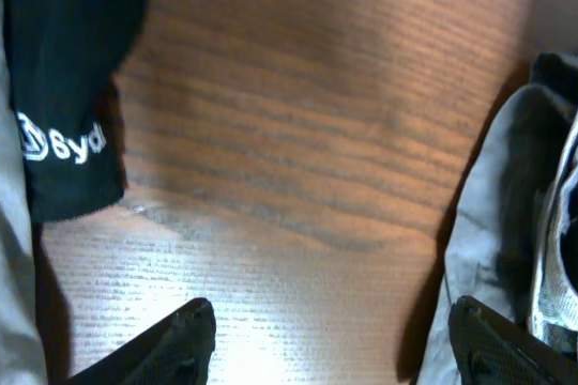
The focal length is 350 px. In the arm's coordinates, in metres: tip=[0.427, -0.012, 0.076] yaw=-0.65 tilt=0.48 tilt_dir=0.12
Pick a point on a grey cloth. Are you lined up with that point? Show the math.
Grey cloth: pixel (15, 349)
Spot straight below the gripper: (272, 238)
Error right in the image ≈ -0.098 m
Error up in the image ≈ -0.027 m
Image right, in the arm's axes = (cos(yaw), sin(yaw)) = (cos(-0.65), sin(-0.65)) = (0.796, -0.605)
Image up, in the arm's axes = (-sin(yaw), cos(yaw)) = (0.605, 0.796)
Move = error right × image right + error up × image up = -0.098 × (0.796, -0.605) + (-0.027) × (0.605, 0.796) = (-0.094, 0.038) m
Goal = tip + move = (0.427, -0.012) + (-0.094, 0.038) = (0.333, 0.026) m
Distance to move = √((-0.094)² + 0.038²) = 0.101 m
Lined up (within 0.02 m)? 0.101 ≥ 0.02, so no
